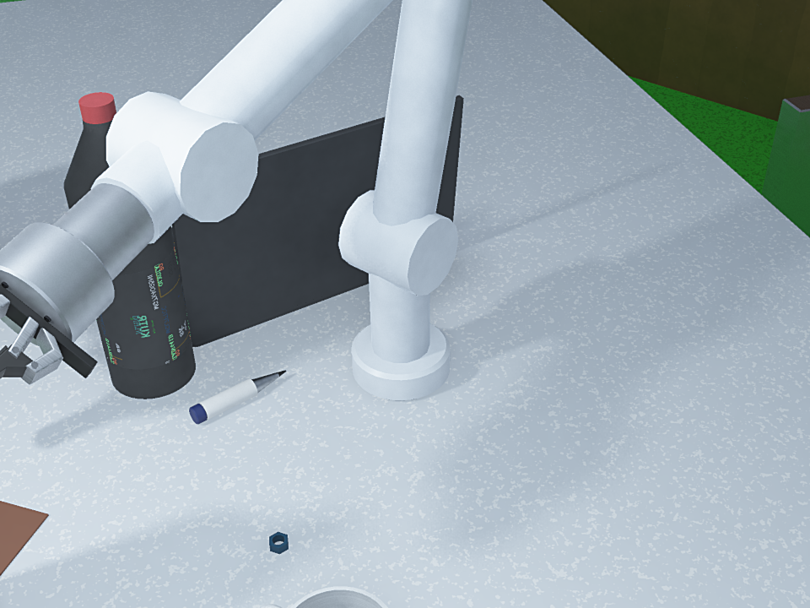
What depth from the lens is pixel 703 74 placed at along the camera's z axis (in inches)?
142.22

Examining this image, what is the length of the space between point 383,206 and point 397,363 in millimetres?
175

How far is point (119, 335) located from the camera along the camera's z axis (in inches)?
38.87

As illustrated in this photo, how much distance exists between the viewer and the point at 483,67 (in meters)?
1.677

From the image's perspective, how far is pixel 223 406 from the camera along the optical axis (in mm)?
1007

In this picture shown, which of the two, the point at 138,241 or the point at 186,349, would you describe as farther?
the point at 186,349

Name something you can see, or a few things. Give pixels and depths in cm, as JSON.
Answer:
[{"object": "marker", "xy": [230, 398], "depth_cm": 101.1}]

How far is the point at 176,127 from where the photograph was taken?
28.78 inches

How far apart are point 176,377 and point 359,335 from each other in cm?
19.1

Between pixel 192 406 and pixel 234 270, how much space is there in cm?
15.3

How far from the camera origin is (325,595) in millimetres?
726

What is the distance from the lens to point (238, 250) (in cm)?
104.9

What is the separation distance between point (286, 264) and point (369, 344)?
13.5cm

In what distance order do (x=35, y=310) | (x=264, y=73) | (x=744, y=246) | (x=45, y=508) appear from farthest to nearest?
(x=744, y=246)
(x=45, y=508)
(x=264, y=73)
(x=35, y=310)

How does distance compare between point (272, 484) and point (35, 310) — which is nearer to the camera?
point (35, 310)

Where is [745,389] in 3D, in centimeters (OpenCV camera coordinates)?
(34.8, 8.7, 103.5)

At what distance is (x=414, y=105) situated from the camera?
884 millimetres

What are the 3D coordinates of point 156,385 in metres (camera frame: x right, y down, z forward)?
(-0.252, 0.082, 1.027)
